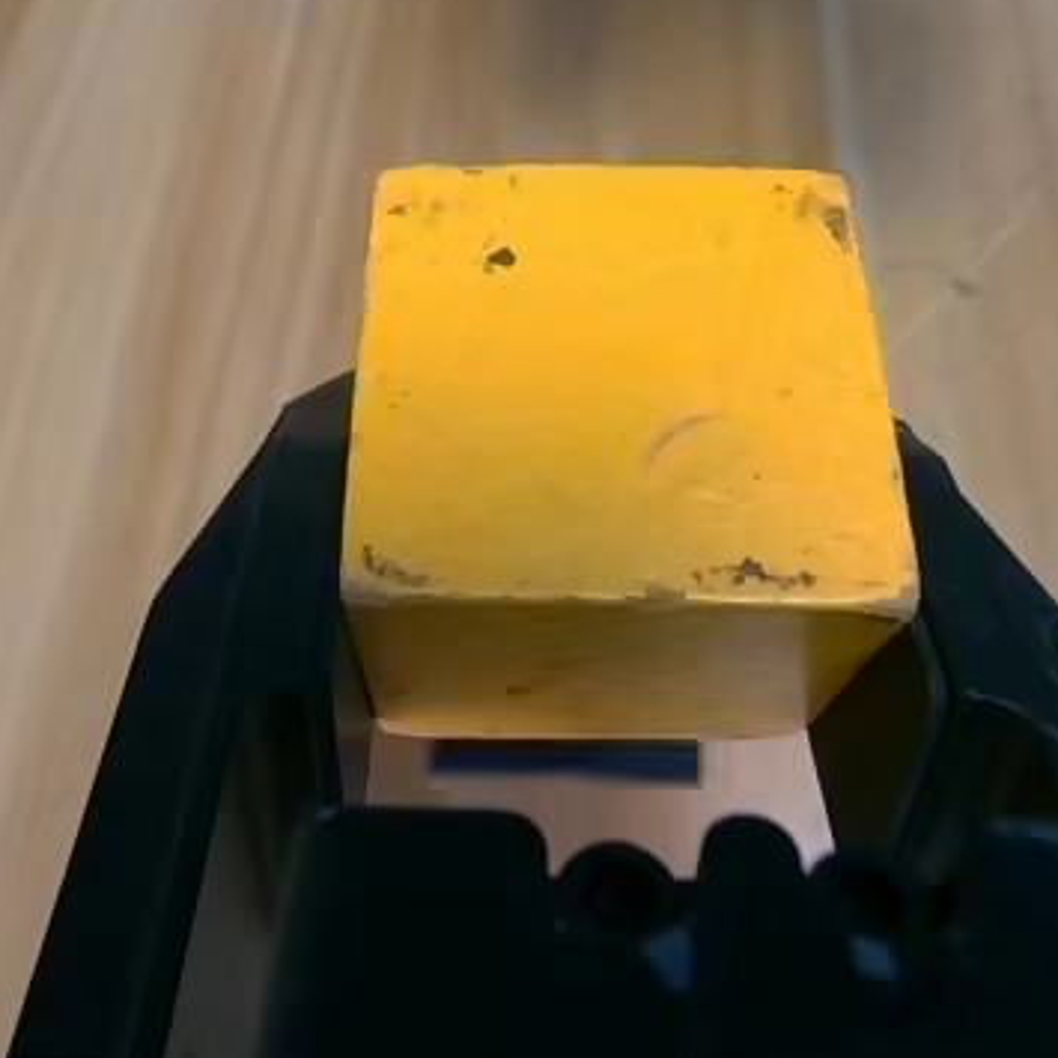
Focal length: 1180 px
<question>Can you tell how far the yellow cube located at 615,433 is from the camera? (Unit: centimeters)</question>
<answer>8.8</answer>
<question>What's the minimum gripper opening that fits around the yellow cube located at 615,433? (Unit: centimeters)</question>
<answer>4.1</answer>
